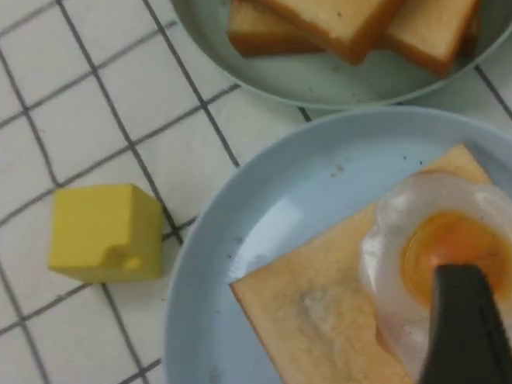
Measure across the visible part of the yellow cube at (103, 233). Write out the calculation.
Actual size: about 4.6 cm
Edge pixels: (52, 233), (160, 233)
Size in pixels = 160 - 52 = 108 px
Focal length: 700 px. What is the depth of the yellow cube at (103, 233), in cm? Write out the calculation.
Depth = focal length * actual size / size in pixels = 700 * 4.6 / 108 = 29.8 cm
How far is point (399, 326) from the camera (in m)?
0.272
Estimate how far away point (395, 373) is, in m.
0.271
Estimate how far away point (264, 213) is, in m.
0.321
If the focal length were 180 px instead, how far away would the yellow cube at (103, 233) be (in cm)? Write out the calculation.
Depth = focal length * actual size / size in pixels = 180 * 4.6 / 108 = 7.7 cm
